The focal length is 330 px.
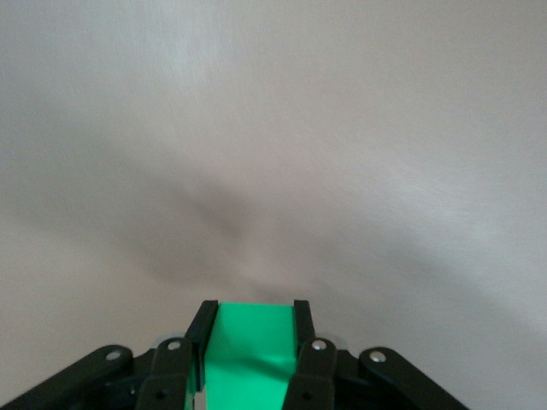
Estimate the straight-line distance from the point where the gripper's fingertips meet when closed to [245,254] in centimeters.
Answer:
5.5

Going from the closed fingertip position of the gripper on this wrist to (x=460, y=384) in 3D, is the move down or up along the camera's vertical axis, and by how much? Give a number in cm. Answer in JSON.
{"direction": "down", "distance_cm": 5.9}

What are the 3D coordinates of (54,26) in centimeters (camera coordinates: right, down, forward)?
(-11.9, -9.8, 17.7)

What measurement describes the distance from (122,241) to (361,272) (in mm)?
151

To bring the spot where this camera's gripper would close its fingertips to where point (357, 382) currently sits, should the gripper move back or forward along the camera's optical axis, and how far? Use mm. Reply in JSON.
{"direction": "back", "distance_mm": 59}

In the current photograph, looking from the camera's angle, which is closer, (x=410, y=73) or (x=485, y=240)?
(x=410, y=73)

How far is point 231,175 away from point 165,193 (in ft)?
0.135

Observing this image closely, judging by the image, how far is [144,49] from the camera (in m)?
0.180

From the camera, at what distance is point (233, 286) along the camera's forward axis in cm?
21.2

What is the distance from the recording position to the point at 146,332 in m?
0.217

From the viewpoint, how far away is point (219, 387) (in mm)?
126

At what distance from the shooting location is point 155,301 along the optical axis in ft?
0.699

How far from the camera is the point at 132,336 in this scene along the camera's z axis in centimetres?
21.8

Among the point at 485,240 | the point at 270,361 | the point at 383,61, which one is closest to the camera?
the point at 270,361

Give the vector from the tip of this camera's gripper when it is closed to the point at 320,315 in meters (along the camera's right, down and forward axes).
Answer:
(0.039, 0.008, 0.053)

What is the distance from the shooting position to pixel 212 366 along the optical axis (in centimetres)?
12.3

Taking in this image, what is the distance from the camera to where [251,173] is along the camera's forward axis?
0.641ft

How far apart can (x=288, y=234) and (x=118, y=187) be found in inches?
4.16

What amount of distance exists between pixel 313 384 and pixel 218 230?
128 mm

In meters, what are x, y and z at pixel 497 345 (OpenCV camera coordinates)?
(0.147, 0.091, 0.219)

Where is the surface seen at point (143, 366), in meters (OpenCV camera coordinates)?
(-0.045, 0.054, 0.111)

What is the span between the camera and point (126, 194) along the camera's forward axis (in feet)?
0.649

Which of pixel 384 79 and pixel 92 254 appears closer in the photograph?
pixel 384 79

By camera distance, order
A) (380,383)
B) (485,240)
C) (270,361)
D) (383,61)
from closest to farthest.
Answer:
(380,383) < (270,361) < (383,61) < (485,240)

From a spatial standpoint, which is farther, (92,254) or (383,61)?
(92,254)

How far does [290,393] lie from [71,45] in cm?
20.2

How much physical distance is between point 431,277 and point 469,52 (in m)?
0.133
